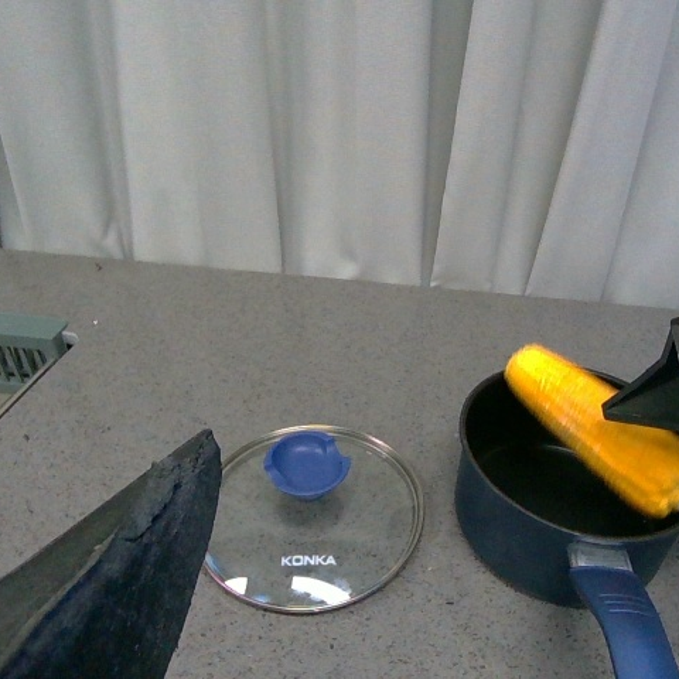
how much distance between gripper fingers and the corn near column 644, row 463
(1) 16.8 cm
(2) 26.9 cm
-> (2)
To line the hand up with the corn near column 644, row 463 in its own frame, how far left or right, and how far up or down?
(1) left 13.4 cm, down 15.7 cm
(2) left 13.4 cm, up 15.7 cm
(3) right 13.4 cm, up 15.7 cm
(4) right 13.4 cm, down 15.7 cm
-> (4)
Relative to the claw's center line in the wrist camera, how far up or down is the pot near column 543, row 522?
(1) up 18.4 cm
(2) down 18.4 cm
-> (2)
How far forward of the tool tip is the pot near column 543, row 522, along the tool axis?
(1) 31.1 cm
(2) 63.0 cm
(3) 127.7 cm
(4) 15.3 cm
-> (4)
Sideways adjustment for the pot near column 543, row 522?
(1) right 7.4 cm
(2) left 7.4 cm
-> (1)
